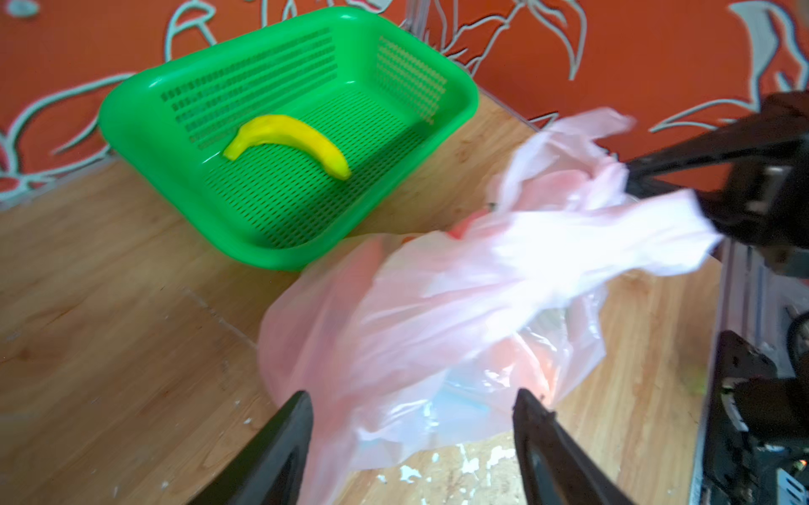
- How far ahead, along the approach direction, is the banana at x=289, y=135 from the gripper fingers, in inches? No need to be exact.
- 13 inches.
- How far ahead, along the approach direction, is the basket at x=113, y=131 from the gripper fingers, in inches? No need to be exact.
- 8 inches.
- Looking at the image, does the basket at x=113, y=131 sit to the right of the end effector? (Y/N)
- N.
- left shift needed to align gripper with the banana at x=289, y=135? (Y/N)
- Y.
